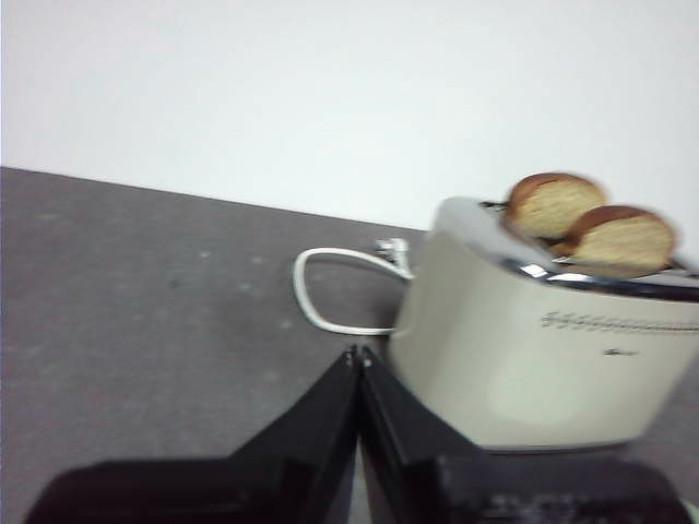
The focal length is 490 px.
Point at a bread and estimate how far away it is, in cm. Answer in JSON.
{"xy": [625, 235], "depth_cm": 37.3}
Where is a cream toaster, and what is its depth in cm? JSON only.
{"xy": [532, 349], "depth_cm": 36.1}
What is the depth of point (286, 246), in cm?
70.3
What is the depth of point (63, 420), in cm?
35.1
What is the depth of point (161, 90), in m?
0.70
